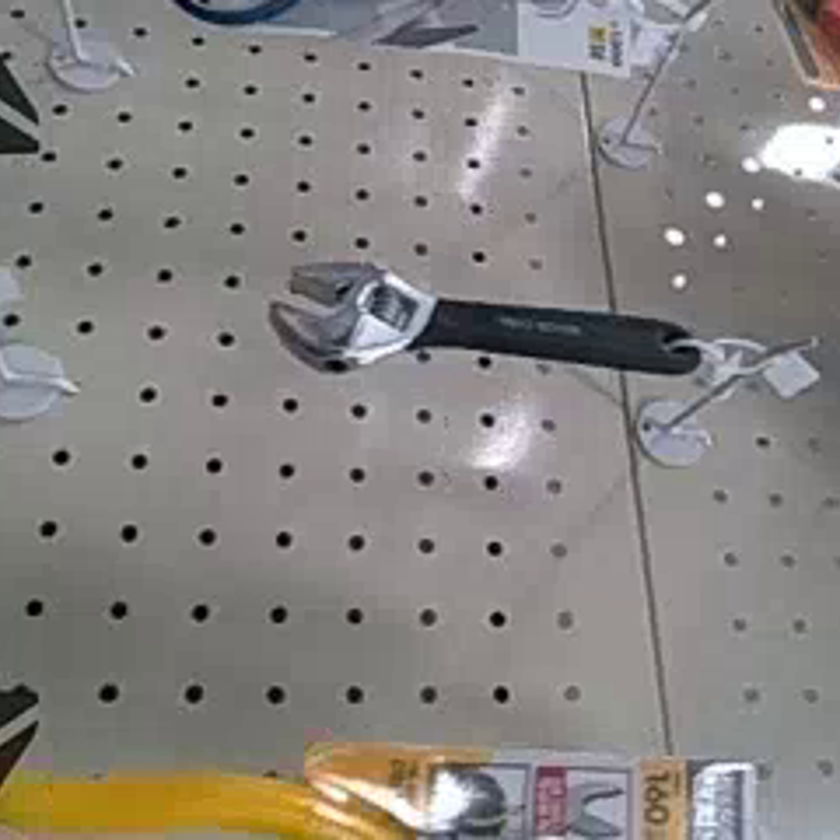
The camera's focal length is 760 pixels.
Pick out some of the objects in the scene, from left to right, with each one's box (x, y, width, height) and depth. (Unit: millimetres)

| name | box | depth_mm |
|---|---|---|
| white pegboard hook | [49, 0, 87, 91] | 366 |
| white pegboard hook | [595, 0, 123, 168] | 422 |
| white pegboard hook | [637, 340, 182, 129] | 354 |

